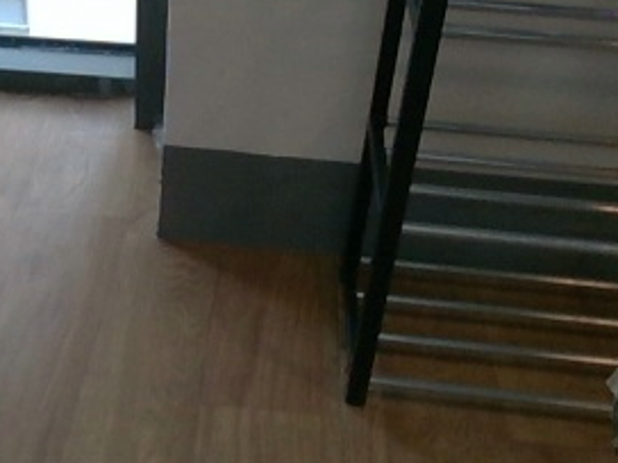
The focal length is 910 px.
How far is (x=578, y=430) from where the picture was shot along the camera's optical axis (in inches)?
32.20

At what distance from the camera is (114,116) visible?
1204mm

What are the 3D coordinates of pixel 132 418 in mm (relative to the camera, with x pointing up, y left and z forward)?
(-160, 150, 766)

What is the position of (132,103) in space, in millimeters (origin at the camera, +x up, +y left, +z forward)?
(179, 245, 1238)

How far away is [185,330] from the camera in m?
0.864

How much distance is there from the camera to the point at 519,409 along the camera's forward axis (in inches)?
32.59

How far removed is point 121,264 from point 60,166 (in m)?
0.215

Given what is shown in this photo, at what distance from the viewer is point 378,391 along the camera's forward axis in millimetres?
825

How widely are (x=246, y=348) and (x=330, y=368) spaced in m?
0.079

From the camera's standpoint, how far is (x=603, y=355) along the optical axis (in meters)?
0.902

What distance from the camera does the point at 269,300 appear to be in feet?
2.998

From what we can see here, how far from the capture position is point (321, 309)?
2.983ft

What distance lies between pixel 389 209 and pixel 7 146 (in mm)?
607

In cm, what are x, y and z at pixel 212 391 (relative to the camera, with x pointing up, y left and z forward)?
(-14.1, 8.6, 80.2)

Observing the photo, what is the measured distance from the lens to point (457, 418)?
2.656 ft

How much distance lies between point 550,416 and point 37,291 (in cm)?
48.7
